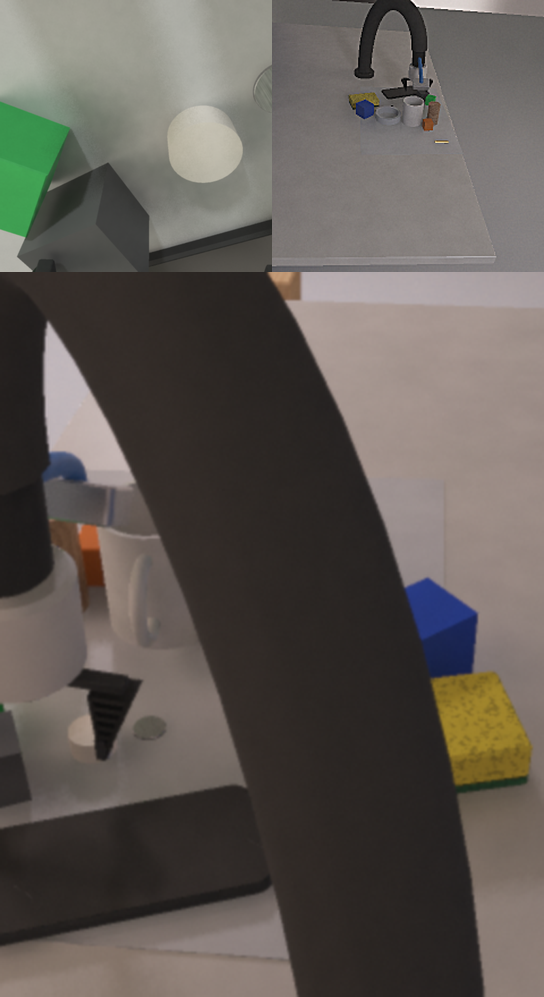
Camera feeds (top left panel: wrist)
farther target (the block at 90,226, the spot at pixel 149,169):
the spot at pixel 149,169
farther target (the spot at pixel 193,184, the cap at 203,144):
the spot at pixel 193,184
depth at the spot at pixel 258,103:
12 cm
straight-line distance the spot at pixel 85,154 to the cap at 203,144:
5 cm
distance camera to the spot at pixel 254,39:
11 cm
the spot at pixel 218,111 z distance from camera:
12 cm
